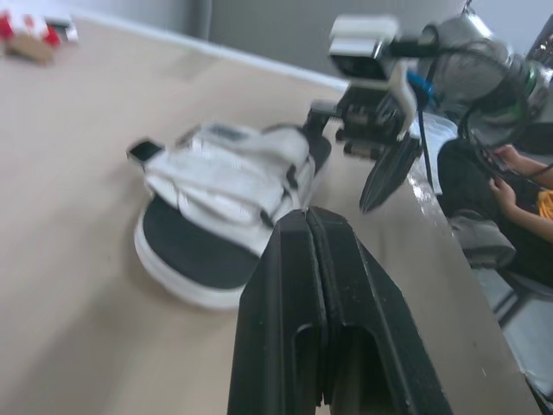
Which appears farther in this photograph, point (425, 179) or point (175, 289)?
point (425, 179)

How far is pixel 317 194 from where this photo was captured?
32.4 centimetres

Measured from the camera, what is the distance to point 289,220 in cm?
8.3

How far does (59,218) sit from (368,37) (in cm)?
24.5

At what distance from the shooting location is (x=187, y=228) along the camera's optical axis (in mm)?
209

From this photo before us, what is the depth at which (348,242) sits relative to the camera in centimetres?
7.1

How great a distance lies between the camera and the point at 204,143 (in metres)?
0.262

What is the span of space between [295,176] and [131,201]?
0.418ft

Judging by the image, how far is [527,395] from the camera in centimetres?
20.1

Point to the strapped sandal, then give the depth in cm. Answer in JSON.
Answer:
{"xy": [225, 187], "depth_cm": 21.9}

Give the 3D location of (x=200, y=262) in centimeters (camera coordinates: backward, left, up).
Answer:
(-19.2, 4.3, -3.1)

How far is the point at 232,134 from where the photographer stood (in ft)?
0.910

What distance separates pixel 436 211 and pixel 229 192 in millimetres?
250

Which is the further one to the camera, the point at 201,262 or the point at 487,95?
the point at 487,95

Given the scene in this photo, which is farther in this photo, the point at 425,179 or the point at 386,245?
the point at 425,179

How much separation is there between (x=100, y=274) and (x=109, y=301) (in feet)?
0.070

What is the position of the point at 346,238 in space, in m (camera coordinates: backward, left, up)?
(-0.073, -0.015, -0.007)

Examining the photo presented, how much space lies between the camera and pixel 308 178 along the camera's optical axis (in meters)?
0.258
